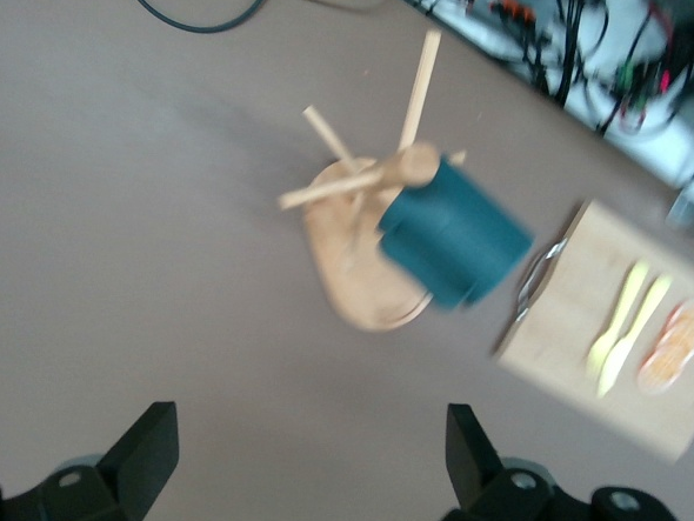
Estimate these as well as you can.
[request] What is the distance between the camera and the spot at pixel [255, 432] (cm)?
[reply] 57.6 cm.
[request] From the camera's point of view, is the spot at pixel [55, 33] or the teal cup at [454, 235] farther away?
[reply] The spot at pixel [55, 33], I'd say.
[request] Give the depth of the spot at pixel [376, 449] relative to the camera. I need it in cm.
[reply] Approximately 60.4 cm.
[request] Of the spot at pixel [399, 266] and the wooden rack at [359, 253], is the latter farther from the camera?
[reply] Yes
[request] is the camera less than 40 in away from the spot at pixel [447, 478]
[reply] Yes
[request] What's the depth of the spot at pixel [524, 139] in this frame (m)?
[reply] 0.594 m.
